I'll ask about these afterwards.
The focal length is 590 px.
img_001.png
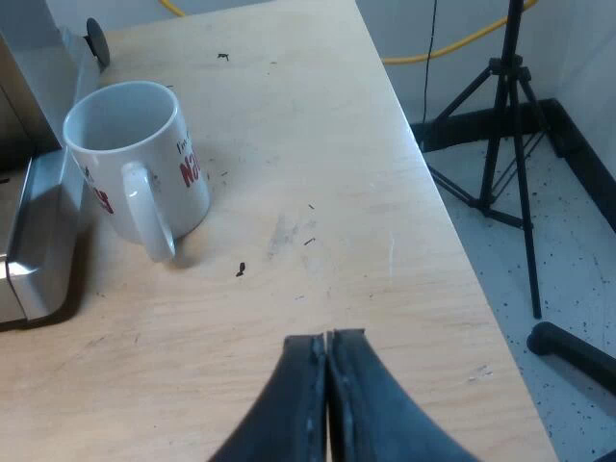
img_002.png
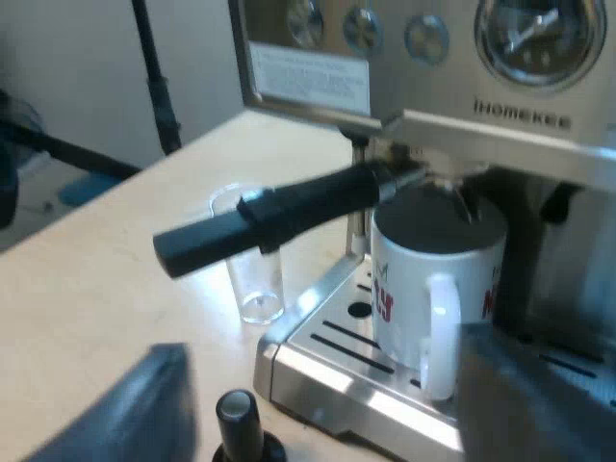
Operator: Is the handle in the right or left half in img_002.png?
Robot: Right.
